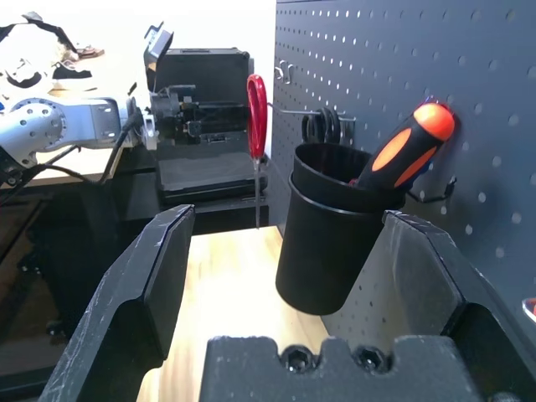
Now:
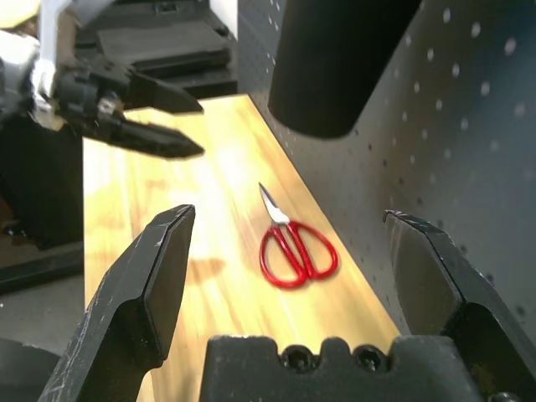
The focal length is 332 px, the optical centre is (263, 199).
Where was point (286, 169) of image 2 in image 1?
hidden
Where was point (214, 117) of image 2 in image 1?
[245, 247]
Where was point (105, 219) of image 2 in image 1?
hidden
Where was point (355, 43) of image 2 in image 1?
[332, 252]
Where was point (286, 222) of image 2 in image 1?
hidden
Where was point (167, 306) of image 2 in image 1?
on the gripper
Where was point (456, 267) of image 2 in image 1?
on the gripper
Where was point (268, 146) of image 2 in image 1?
hidden
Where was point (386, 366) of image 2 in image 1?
on the gripper
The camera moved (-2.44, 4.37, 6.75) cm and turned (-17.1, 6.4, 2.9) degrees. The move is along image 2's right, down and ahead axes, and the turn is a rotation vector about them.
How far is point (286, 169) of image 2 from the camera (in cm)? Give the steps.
Same point in image 1: hidden, so can't triangulate
Depth by eye ~ 49.1 cm
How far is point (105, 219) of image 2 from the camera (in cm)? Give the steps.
Same point in image 1: hidden, so can't triangulate
Depth by eye ~ 40.4 cm
